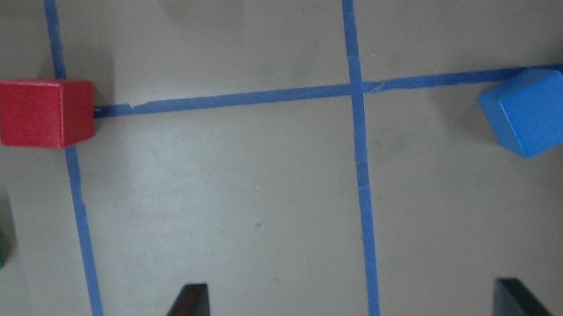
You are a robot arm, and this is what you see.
the blue block side-to-side offset from the fingertips	144mm to the right
Up/down to aim the jaws at the blue block (camera frame)	up
gripper advance to level with the blue block	182mm
